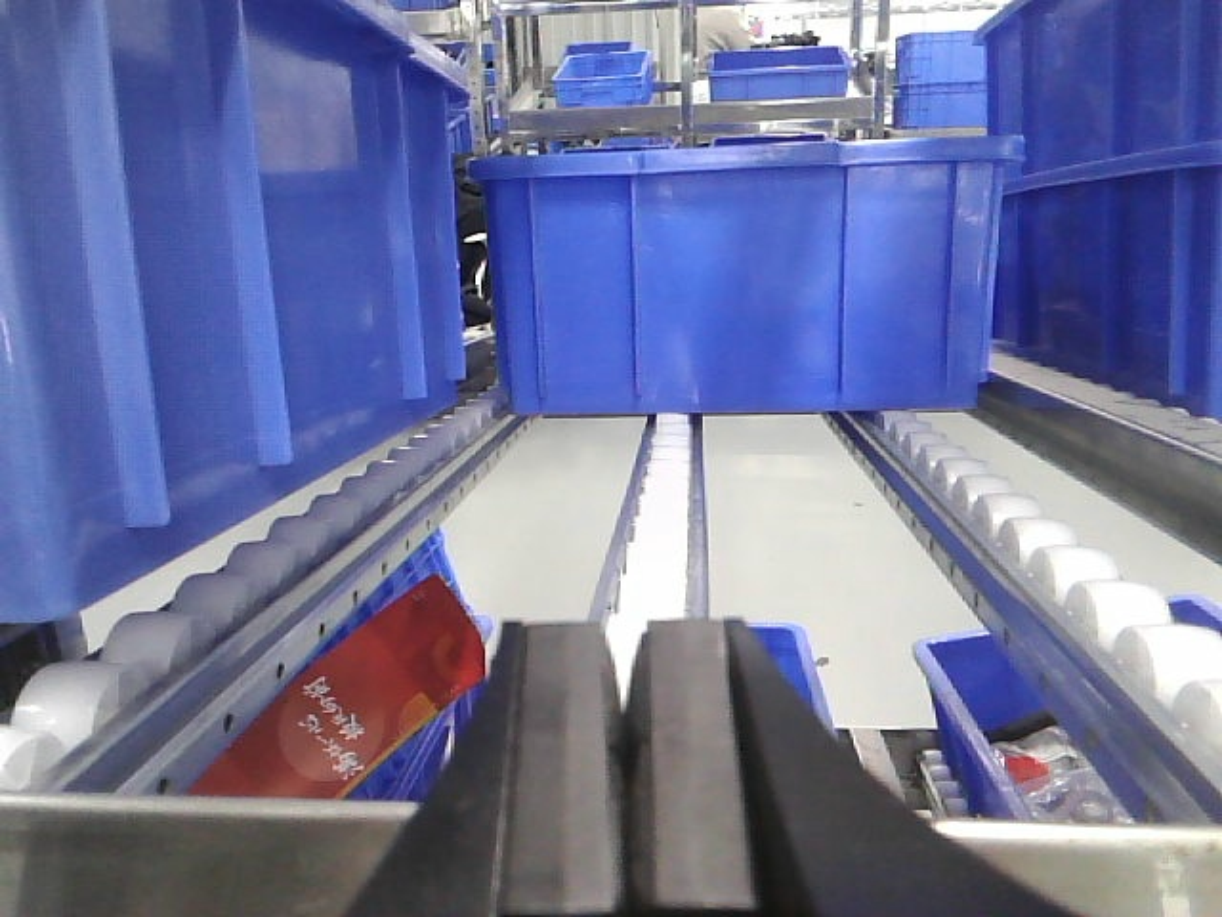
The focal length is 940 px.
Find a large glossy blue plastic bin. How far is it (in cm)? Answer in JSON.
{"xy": [718, 277], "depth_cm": 62.4}
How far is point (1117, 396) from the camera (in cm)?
61.9
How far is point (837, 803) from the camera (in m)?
0.075
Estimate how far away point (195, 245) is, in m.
0.298
